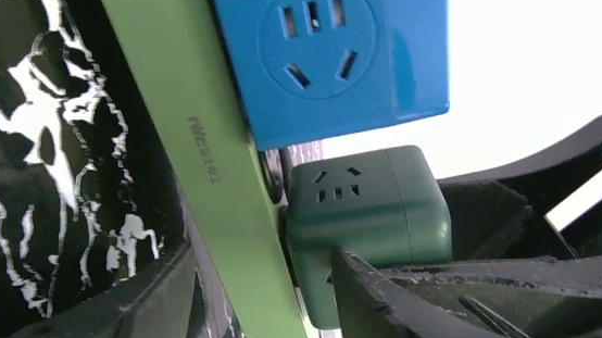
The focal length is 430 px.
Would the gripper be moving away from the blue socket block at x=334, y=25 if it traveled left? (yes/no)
yes

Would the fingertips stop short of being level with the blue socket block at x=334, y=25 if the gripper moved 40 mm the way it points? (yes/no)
no

